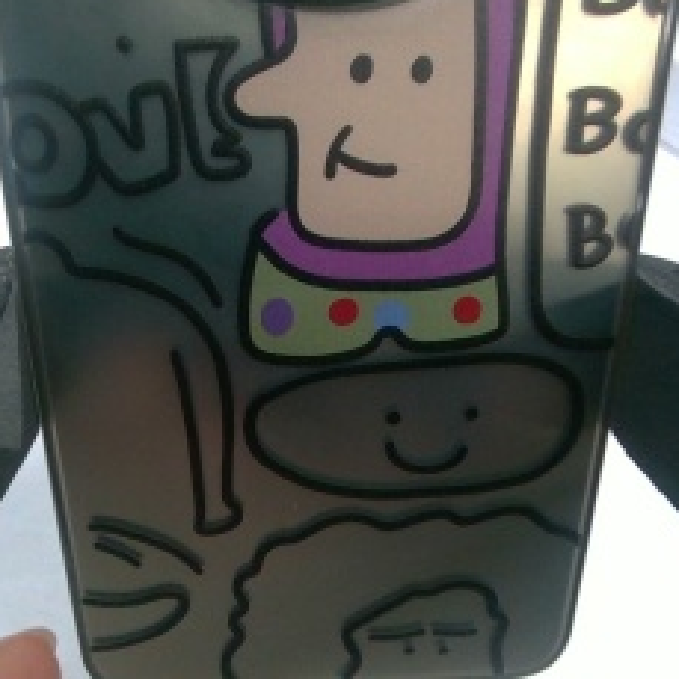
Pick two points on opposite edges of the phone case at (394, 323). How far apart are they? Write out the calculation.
Actual span ≈ 6.8 cm
Opposite edges: (28, 323), (618, 323)
Span in the image = 618 - 28 = 590 px
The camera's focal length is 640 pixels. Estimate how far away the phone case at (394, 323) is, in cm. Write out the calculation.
Depth = focal length · actual span / span in the image = 640 · 6.8 / 590 = 7.4 cm
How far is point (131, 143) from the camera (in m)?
0.064
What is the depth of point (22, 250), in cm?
6.8
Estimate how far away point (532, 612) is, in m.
0.087
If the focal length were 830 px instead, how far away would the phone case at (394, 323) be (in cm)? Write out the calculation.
Depth = focal length · actual span / span in the image = 830 · 6.8 / 590 = 9.6 cm
